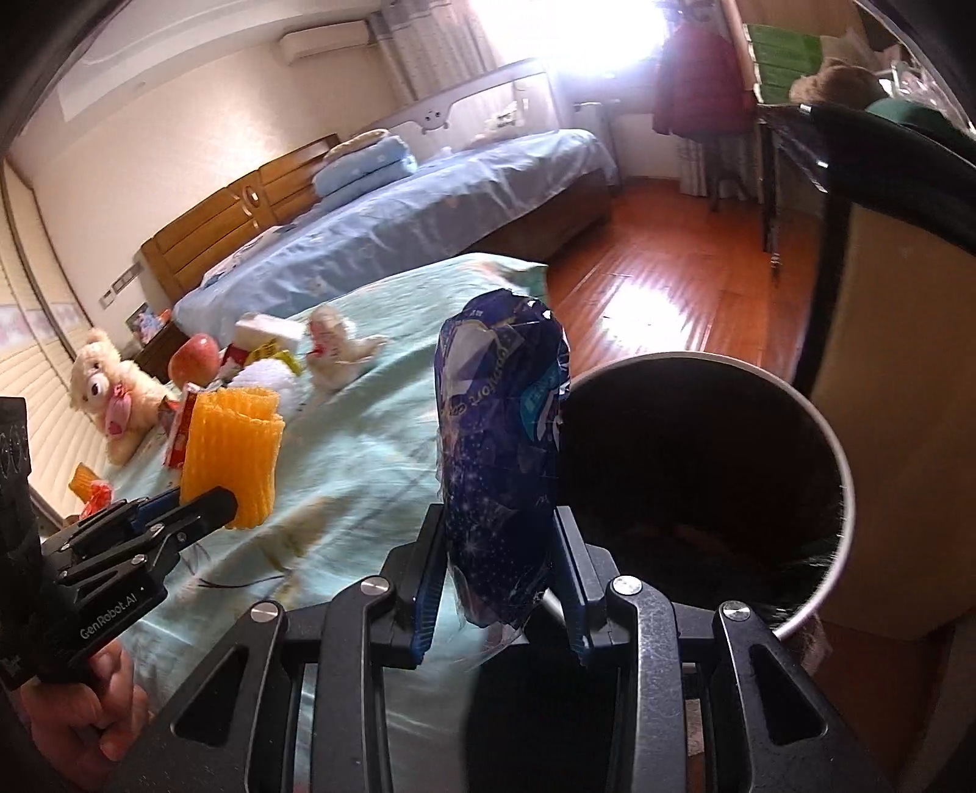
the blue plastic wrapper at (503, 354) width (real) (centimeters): 3.2
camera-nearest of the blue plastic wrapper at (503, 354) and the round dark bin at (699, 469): blue plastic wrapper
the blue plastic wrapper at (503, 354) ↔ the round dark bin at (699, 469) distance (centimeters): 24.6
